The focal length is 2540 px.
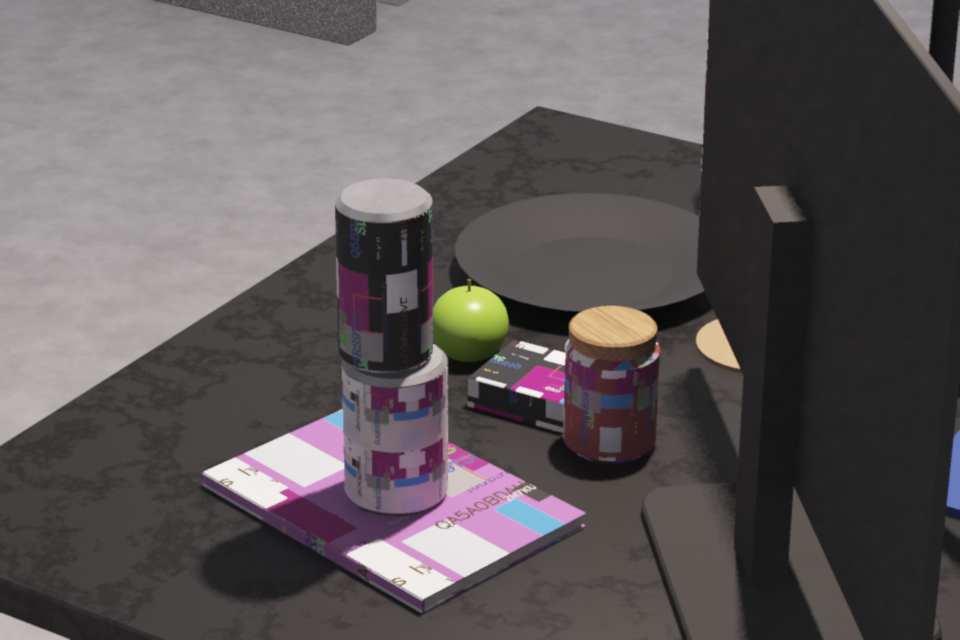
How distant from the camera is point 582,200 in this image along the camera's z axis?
7.404 feet

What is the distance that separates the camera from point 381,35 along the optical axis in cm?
464.2

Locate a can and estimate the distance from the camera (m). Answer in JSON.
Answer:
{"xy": [396, 437], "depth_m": 1.762}

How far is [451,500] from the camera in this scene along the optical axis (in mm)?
1816

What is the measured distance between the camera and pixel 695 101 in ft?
14.316

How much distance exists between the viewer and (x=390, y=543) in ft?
5.787

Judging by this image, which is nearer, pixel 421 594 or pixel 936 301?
pixel 936 301

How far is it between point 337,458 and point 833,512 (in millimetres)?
427

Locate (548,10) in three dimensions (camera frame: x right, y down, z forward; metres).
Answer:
(0.128, -0.579, 4.763)

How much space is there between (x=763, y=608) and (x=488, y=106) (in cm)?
270.7

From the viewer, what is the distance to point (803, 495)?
167.0 centimetres

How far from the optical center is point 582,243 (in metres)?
2.216

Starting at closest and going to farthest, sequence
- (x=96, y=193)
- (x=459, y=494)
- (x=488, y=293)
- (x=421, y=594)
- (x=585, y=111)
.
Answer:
(x=421, y=594) → (x=459, y=494) → (x=488, y=293) → (x=96, y=193) → (x=585, y=111)

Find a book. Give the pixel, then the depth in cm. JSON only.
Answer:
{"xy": [395, 548], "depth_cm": 175.8}

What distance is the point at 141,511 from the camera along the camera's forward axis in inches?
71.74

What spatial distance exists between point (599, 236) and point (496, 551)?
1.757ft

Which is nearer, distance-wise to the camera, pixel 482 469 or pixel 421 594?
pixel 421 594

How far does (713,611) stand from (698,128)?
2.624 m

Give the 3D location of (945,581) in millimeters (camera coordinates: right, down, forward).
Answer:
(319, 179, 1745)
